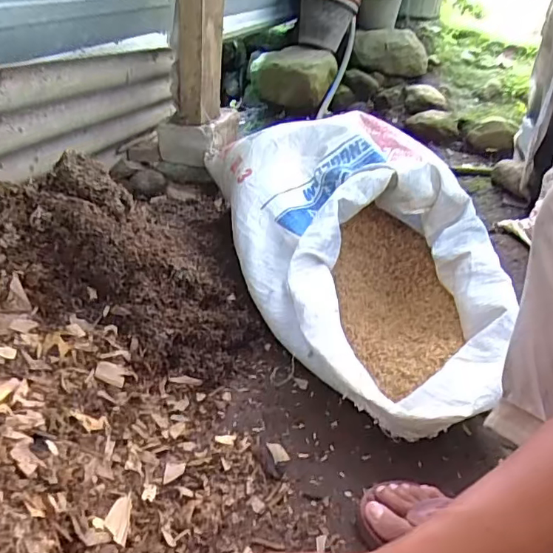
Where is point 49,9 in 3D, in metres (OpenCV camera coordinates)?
(-0.391, -0.462, 0.889)

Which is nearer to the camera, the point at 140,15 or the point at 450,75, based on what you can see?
the point at 140,15

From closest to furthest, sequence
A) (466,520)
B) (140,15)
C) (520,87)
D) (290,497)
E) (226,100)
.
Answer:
(466,520) → (290,497) → (140,15) → (520,87) → (226,100)

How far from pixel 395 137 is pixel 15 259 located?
743 mm

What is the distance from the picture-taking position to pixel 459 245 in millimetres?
817

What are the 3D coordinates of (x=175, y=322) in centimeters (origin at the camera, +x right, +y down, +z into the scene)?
(-14.5, 6.6, 74.0)

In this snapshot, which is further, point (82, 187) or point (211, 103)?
point (211, 103)

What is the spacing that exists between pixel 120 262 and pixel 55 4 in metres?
0.527

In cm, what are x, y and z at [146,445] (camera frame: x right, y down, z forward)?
(-15.8, 20.5, 62.4)

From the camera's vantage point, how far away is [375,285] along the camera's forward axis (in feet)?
3.026

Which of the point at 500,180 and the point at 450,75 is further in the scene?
the point at 450,75

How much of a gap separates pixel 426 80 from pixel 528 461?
2208 millimetres

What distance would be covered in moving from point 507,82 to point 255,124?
1.141 metres

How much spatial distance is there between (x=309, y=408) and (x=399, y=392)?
0.129m

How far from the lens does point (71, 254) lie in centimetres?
68.8

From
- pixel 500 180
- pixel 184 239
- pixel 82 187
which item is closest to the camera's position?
pixel 82 187

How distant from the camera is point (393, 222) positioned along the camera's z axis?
3.224 ft

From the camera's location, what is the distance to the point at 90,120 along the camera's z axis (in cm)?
107.3

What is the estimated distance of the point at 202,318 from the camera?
0.775 meters

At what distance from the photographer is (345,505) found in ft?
1.948

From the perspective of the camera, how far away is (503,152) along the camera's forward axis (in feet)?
5.935

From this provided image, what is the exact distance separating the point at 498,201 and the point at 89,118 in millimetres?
1113

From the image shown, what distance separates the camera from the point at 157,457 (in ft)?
2.043
